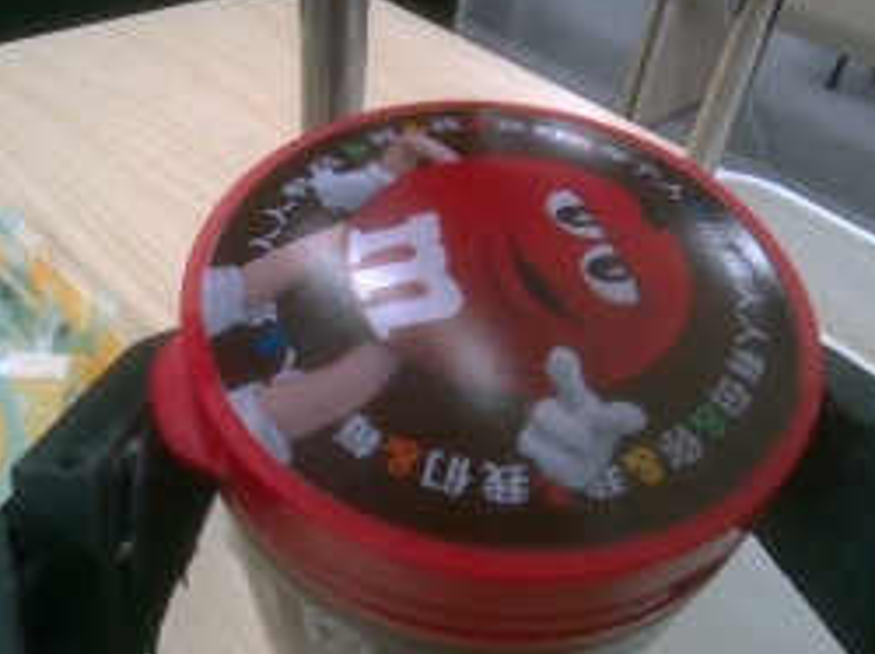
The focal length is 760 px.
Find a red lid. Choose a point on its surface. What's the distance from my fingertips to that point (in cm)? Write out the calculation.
Where the fingertips would meet: pixel (461, 362), depth ≈ 11.2 cm
Red lid: pixel (488, 379), depth ≈ 7.2 cm
Ahead = object depth − fingertip depth = 7.2 − 11.2 = -4.0 cm
Right of the fingertips ≈ -0.1 cm
Down from the fingertips ≈ -0.1 cm
Straight-line distance = √(ahead² + right² + down²) = √((-4.0)² + (-0.1)² + (-0.1)²) = 4.0 cm
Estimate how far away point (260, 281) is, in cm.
7.9
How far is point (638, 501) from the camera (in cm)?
6.5
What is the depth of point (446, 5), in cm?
137.4
